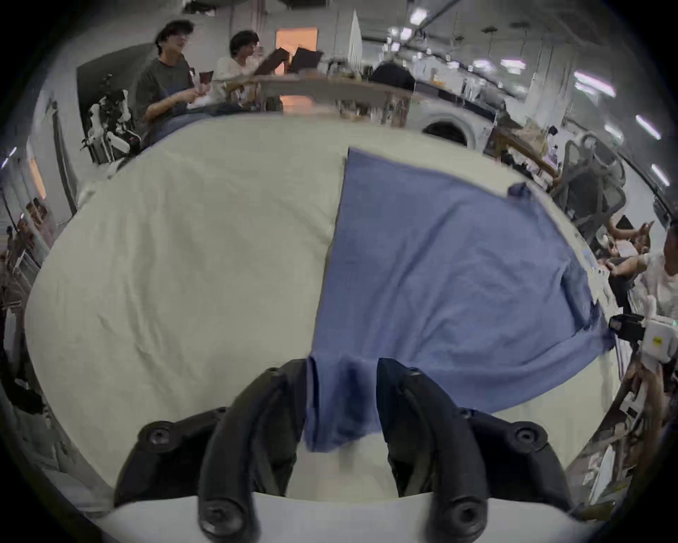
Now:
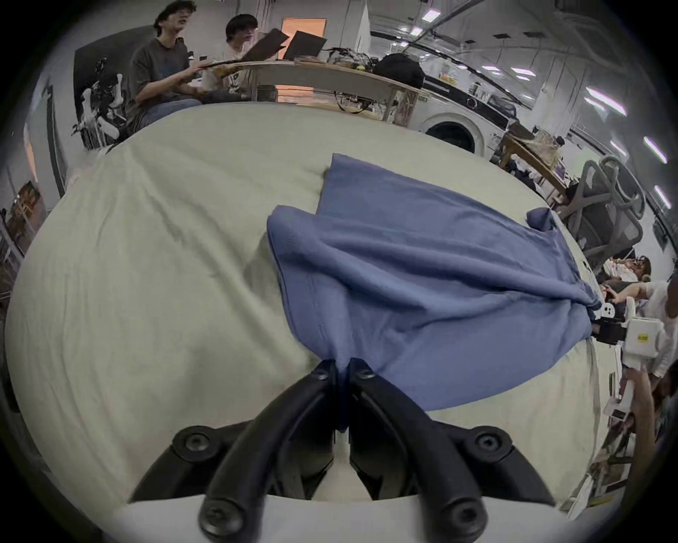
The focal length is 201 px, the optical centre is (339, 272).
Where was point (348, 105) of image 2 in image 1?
[348, 112]
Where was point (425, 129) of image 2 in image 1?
[420, 129]
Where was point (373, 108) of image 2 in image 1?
[371, 114]
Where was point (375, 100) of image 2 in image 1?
[373, 106]
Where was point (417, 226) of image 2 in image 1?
[408, 187]
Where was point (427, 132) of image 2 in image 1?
[423, 131]
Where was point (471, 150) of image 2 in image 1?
[465, 144]
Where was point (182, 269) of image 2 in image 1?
[259, 207]
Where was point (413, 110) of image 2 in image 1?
[407, 113]
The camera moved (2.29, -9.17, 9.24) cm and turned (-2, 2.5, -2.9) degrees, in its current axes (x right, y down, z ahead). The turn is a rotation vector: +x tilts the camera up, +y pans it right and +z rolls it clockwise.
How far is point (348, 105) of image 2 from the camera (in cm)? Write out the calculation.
Match in image 1: (348, 112)
Lens distortion: too large to triangulate
Estimated depth ~ 114.8 cm
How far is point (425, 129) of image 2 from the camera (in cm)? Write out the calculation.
Match in image 1: (420, 129)
Lens distortion: too large to triangulate
Estimated depth ~ 88.3 cm
